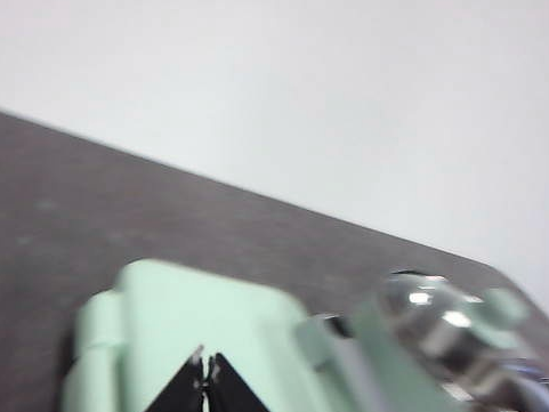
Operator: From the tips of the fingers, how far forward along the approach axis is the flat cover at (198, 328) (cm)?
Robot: Still 21.2 cm.
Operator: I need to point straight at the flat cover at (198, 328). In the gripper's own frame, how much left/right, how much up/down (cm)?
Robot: The alignment correction needed for the flat cover at (198, 328) in the gripper frame is 0.7 cm left and 10.8 cm down.
